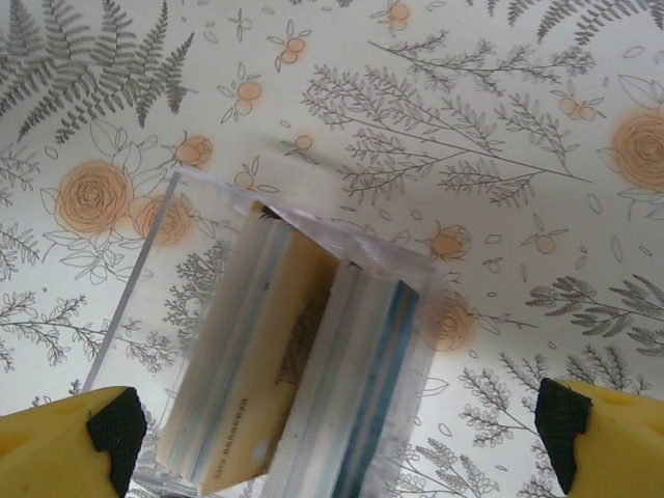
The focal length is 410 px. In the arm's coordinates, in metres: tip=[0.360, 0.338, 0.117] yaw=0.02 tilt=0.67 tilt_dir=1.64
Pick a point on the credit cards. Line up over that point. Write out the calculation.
Credit cards: pixel (260, 363)
Where the gripper would land: (343, 385)
Error right in the picture ≈ -0.027 m
Error up in the picture ≈ 0.008 m
Picture right, in the arm's axes = (cos(yaw), sin(yaw)) = (cos(0.02), sin(0.02)) = (1.000, 0.020)
Picture up, in the arm's axes = (-sin(yaw), cos(yaw)) = (-0.020, 1.000)
Move = error right * picture right + error up * picture up = -0.027 * (1.000, 0.020) + 0.008 * (-0.020, 1.000) = (-0.027, 0.007) m
Target = tip + move = (0.360, 0.338) + (-0.027, 0.007) = (0.333, 0.345) m
Distance to move = sqrt((-0.027)^2 + 0.007^2) = 0.028 m
Lined up before the move (within 0.02 m)? 0.028 >= 0.02, so no
